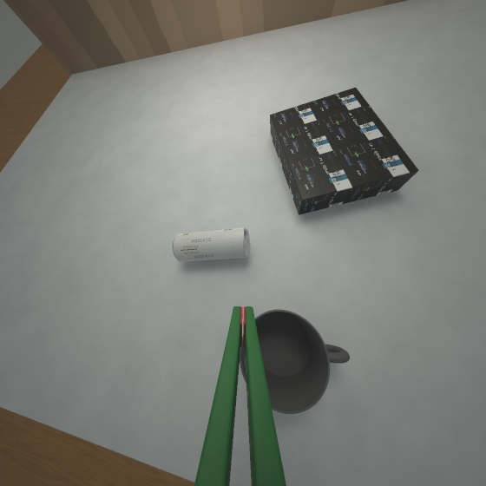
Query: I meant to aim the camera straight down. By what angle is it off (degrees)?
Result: 23
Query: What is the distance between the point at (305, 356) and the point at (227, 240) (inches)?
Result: 8.2
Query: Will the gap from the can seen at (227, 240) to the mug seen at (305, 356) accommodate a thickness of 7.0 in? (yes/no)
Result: No.
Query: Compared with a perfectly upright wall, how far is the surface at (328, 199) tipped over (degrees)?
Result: 0
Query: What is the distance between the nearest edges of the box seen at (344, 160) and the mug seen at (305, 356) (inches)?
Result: 6.9
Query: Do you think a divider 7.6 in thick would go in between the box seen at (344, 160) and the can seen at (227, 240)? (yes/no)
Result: No.
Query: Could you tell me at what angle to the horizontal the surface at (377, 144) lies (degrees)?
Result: 0
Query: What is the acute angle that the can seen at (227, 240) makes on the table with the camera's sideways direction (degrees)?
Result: 1
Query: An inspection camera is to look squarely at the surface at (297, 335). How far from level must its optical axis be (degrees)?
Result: 90
